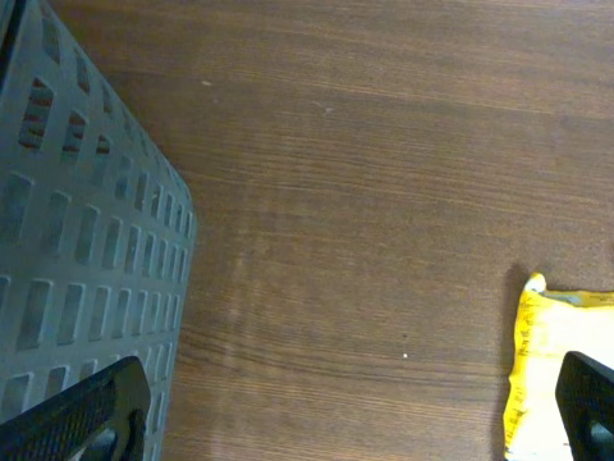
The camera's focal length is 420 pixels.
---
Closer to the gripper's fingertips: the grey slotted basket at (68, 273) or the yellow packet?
grey slotted basket
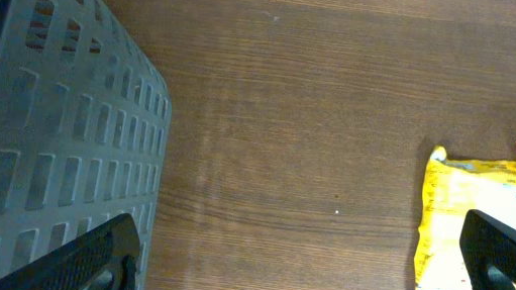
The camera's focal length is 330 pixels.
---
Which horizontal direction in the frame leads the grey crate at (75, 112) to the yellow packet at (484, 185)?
right
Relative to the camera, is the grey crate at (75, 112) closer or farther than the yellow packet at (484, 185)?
closer
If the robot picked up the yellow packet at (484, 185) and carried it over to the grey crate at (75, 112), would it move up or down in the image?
up
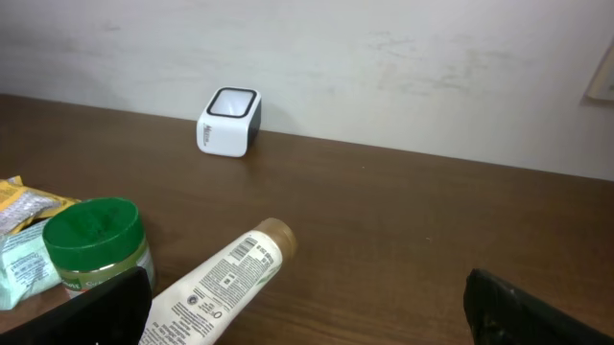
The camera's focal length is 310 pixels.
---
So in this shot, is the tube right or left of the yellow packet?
right
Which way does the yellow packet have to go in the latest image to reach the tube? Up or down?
down
